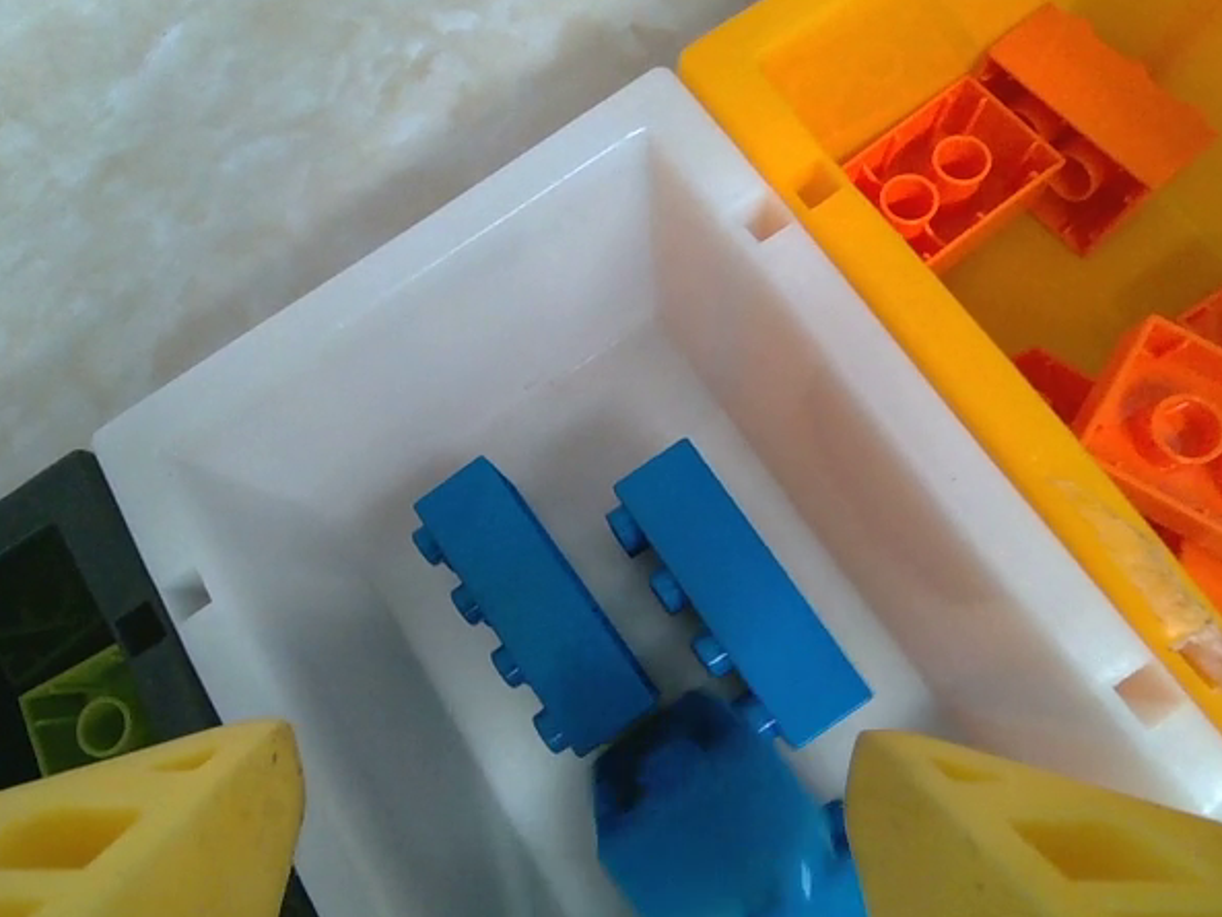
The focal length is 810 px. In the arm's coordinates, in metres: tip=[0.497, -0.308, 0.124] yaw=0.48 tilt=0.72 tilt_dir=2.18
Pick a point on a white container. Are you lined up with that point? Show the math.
White container: at (398, 320)
Where the gripper would land, going straight down: (612, 735)
Offset right in the picture ≈ -0.036 m
Offset up in the picture ≈ 0.072 m
Picture right, in the arm's axes = (cos(yaw), sin(yaw)) = (cos(0.48), sin(0.48)) = (0.887, 0.462)
Picture up, in the arm's axes = (-sin(yaw), cos(yaw)) = (-0.462, 0.887)
Move = offset right × picture right + offset up × picture up = -0.036 × (0.887, 0.462) + 0.072 × (-0.462, 0.887) = (-0.065, 0.047) m
Target = tip + move = (0.497, -0.308) + (-0.065, 0.047) = (0.432, -0.261) m
Length of the move = √((-0.065)² + 0.047²) = 0.080 m
Lined up (within 0.02 m)? 0.080 ≥ 0.02, so no
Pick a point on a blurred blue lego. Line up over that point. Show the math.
Blurred blue lego: at (718, 814)
Where the gripper would land, going straight down: (612, 735)
Offset right in the picture ≈ 0.019 m
Offset up in the picture ≈ -0.012 m
Picture right, in the arm's axes = (cos(yaw), sin(yaw)) = (cos(0.48), sin(0.48)) = (0.887, 0.462)
Picture up, in the arm's axes = (-sin(yaw), cos(yaw)) = (-0.462, 0.887)
Move = offset right × picture right + offset up × picture up = 0.019 × (0.887, 0.462) + (-0.012) × (-0.462, 0.887) = (0.022, -0.002) m
Target = tip + move = (0.497, -0.308) + (0.022, -0.002) = (0.519, -0.310) m
Length of the move = √(0.022² + (-0.002)²) = 0.022 m
Already lined up (within 0.02 m)? 0.022 ≥ 0.02, so no
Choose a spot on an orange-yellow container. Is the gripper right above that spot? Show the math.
Orange-yellow container: at (895, 279)
Where the gripper would land, going straight down: (612, 735)
Offset right in the picture ≈ 0.047 m
Offset up in the picture ≈ 0.071 m
Picture right, in the arm's axes = (cos(yaw), sin(yaw)) = (cos(0.48), sin(0.48)) = (0.887, 0.462)
Picture up, in the arm's axes = (-sin(yaw), cos(yaw)) = (-0.462, 0.887)
Move = offset right × picture right + offset up × picture up = 0.047 × (0.887, 0.462) + 0.071 × (-0.462, 0.887) = (0.009, 0.085) m
Target = tip + move = (0.497, -0.308) + (0.009, 0.085) = (0.506, -0.223) m
Length of the move = √(0.009² + 0.085²) = 0.085 m
Lined up (within 0.02 m)? 0.085 ≥ 0.02, so no
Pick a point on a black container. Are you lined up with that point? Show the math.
Black container: at (7, 588)
Where the gripper would land, going straight down: (612, 735)
Offset right in the picture ≈ -0.108 m
Offset up in the picture ≈ 0.025 m
Picture right, in the arm's axes = (cos(yaw), sin(yaw)) = (cos(0.48), sin(0.48)) = (0.887, 0.462)
Picture up, in the arm's axes = (-sin(yaw), cos(yaw)) = (-0.462, 0.887)
Move = offset right × picture right + offset up × picture up = -0.108 × (0.887, 0.462) + 0.025 × (-0.462, 0.887) = (-0.107, -0.028) m
Target = tip + move = (0.497, -0.308) + (-0.107, -0.028) = (0.390, -0.336) m
Length of the move = √((-0.107)² + (-0.028)²) = 0.111 m
Lined up (within 0.02 m)? 0.111 ≥ 0.02, so no
